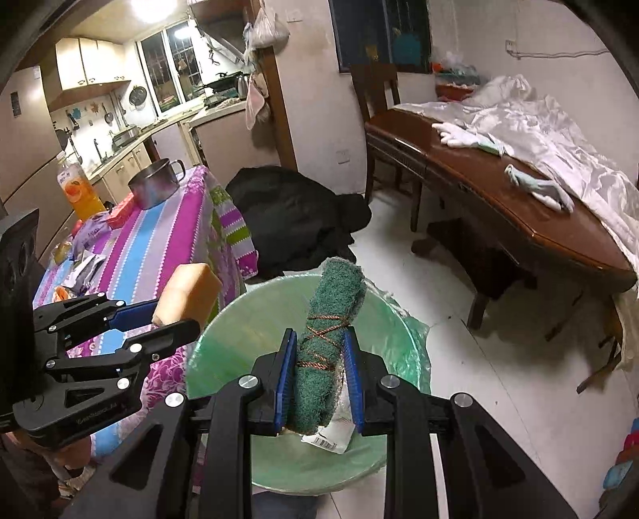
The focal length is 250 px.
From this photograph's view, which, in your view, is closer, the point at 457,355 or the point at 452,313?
the point at 457,355

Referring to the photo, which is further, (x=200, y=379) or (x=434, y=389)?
(x=434, y=389)

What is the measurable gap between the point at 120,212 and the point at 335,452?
71.3 centimetres

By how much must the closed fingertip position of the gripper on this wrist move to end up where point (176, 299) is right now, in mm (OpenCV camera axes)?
(-95, -19, 13)

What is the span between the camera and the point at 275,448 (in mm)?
244

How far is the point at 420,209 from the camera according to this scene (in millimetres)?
1497

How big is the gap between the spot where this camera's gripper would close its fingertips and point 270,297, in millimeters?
183

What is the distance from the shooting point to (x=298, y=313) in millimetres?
324

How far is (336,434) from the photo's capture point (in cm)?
25.5

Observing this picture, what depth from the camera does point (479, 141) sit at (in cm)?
45.6

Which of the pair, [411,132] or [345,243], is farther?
[345,243]

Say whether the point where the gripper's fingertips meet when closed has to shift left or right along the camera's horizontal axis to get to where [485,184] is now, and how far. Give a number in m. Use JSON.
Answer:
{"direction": "right", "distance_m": 0.310}

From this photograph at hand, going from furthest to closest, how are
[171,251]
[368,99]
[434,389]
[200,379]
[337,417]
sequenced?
[368,99]
[434,389]
[171,251]
[337,417]
[200,379]

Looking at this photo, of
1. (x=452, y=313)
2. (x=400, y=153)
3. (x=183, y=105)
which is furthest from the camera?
(x=183, y=105)

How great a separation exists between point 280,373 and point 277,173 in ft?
5.05

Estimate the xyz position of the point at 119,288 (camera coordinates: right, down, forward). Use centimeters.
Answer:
(-36.6, 2.9, 33.8)

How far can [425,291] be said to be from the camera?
1.08 meters

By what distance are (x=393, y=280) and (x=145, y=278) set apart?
3.452ft

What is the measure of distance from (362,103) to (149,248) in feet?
4.28

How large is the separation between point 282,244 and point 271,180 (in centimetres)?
47.2

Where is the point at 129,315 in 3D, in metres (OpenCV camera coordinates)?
(-0.135, 0.030, 0.134)

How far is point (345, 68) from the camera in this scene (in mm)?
1058

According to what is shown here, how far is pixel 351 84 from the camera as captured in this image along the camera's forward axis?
1.14 m

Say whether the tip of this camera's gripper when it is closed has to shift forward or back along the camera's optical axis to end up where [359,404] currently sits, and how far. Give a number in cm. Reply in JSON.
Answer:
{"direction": "back", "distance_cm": 6.0}

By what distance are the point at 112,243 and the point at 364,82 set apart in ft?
4.73

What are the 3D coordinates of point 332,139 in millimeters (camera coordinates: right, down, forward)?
(83, -833, 1373)

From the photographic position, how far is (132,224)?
1.609ft
